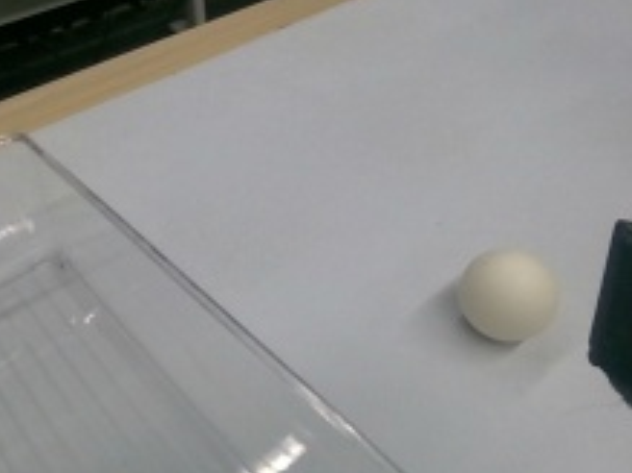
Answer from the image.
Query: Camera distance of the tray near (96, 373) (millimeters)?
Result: 276
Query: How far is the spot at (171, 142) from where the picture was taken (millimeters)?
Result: 408
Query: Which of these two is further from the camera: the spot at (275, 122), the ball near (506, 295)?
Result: spot at (275, 122)
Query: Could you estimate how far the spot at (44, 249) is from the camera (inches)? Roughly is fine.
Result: 13
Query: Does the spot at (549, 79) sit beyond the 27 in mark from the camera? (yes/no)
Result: no
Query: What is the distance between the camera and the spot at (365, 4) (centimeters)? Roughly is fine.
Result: 57
